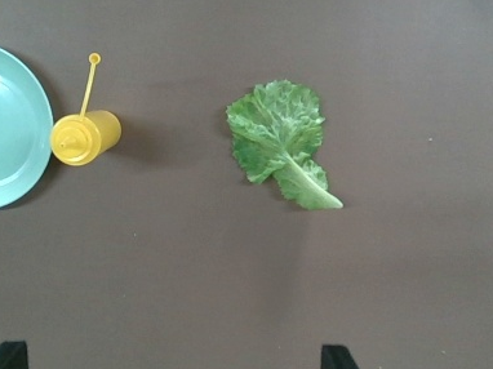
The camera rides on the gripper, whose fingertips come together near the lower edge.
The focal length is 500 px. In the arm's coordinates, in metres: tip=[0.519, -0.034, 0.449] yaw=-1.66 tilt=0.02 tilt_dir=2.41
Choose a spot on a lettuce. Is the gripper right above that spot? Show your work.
Lettuce: pixel (276, 120)
Spot straight below the gripper: (204, 175)
Error right in the picture ≈ 0.086 m
Error up in the picture ≈ 0.067 m
Picture right, in the arm's axes = (cos(yaw), sin(yaw)) = (cos(-1.66), sin(-1.66)) = (-0.089, -0.996)
Picture up, in the arm's axes = (-sin(yaw), cos(yaw)) = (0.996, -0.089)
Move = error right × picture right + error up × picture up = 0.086 × (-0.089, -0.996) + 0.067 × (0.996, -0.089) = (0.059, -0.092) m
Target = tip + move = (0.519, -0.034) + (0.059, -0.092) = (0.578, -0.126) m
Length of the move = √(0.059² + (-0.092)²) = 0.109 m
Lined up (within 0.02 m)? 0.109 ≥ 0.02, so no
